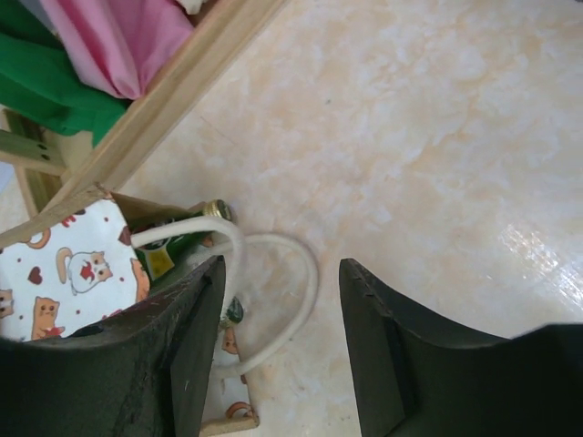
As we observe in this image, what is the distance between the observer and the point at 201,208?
341 mm

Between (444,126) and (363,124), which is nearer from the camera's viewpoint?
(444,126)

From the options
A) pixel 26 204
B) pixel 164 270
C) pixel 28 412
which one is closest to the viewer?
pixel 28 412

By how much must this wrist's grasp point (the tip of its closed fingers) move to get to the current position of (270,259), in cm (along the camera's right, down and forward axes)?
(-1.6, 1.6, 18.4)

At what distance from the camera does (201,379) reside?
11.2 cm

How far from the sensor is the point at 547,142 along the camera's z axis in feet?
0.817

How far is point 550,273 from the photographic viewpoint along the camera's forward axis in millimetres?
236

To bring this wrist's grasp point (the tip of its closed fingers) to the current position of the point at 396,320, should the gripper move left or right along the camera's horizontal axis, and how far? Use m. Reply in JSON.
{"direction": "right", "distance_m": 0.029}

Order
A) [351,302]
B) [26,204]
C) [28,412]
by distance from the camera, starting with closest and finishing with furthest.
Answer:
[28,412] < [351,302] < [26,204]

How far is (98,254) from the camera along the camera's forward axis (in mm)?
275

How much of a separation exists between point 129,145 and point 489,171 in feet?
1.182

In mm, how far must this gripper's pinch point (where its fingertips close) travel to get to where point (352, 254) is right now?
160

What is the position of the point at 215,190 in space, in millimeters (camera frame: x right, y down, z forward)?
(-80, -32, 375)

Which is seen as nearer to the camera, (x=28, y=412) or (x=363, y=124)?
(x=28, y=412)

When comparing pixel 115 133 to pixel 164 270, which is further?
pixel 115 133

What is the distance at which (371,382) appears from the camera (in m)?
0.097

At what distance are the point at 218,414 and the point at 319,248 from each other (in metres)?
0.177

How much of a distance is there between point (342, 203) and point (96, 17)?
247mm

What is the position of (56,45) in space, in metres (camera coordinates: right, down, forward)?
(-0.216, -0.163, 0.326)

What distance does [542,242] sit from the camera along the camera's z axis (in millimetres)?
241

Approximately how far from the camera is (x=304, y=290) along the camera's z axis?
12.31 inches

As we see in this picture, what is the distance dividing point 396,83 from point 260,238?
18.5 centimetres

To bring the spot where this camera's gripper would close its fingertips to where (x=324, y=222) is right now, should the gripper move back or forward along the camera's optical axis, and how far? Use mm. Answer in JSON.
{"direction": "forward", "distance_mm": 166}

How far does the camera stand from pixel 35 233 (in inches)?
11.64

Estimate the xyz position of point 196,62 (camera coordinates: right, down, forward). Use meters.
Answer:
(-0.098, -0.164, 0.367)

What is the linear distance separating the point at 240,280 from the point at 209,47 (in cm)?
23.8

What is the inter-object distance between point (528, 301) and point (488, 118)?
136mm
